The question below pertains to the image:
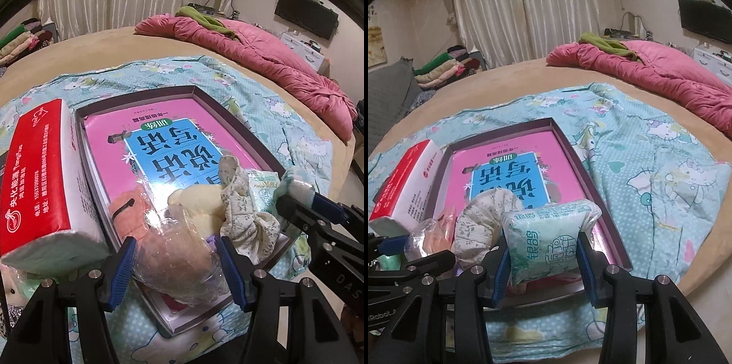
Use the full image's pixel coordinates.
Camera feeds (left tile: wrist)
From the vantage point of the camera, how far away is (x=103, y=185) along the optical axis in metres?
0.183

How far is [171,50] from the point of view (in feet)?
1.821

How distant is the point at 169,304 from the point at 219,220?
8.6 cm

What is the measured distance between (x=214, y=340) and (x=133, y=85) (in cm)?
46.0

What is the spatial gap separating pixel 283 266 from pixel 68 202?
23.1cm

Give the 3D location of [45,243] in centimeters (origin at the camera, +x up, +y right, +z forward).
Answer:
(-3.6, -8.4, 7.5)

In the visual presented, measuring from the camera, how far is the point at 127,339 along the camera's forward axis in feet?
0.332

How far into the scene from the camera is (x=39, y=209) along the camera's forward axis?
80 mm

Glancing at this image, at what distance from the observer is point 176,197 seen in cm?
15.4

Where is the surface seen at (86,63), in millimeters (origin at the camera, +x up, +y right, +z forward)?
(421, -320, 419)

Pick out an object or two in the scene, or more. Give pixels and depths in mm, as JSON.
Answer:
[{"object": "tray", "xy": [228, 115], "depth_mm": 266}, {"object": "plastic-wrapped soft toy", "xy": [180, 260], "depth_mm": 90}]

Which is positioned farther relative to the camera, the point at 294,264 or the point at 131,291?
the point at 294,264

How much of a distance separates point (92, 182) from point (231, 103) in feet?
0.926

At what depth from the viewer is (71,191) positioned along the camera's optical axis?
0.102 metres

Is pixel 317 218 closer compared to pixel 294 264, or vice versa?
pixel 317 218

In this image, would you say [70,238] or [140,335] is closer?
[70,238]

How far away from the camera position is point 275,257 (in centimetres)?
15.0

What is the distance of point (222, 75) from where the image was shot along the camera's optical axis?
420mm
